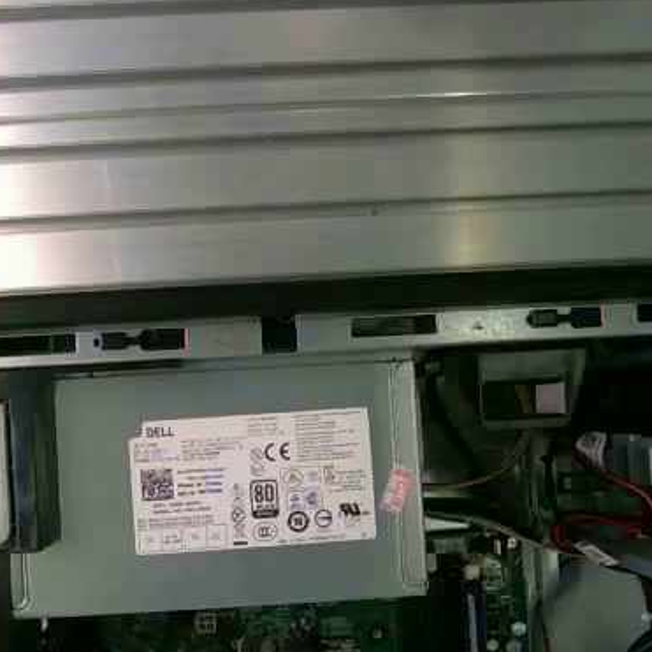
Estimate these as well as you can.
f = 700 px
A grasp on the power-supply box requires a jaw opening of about 7.7 cm.
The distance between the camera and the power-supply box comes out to 22.2 cm.
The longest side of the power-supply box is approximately 11.5 cm.
